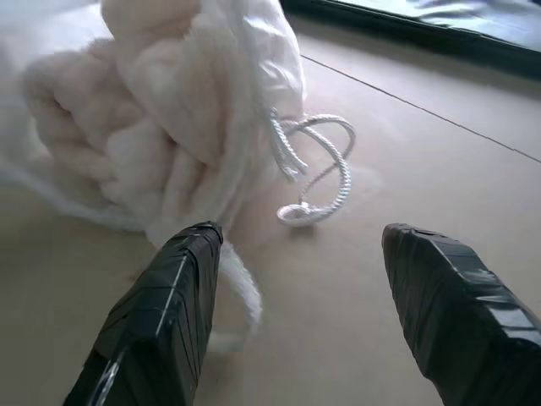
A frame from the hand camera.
Question: I want to know how far the spot @ x=128, y=126 is from the camera. No need to be exact.
Answer: 15 cm

Question: Point x=319, y=271 is how far from the camera? No need to be exact.
Answer: 15 cm

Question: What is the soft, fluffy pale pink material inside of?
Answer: A sheer white drawstring bag

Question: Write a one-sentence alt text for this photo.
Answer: Two black gripper fingers reach toward a sheer white bag with a looped white cord on a pale beige surface.

Question: What's the range from the camera to point x=434, y=290? No need to be exact.
Answer: 7 cm

Question: Report the depth value at point x=107, y=68. No need to be exact.
Answer: 15 cm

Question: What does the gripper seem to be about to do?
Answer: Grab the bag's white drawstring cord

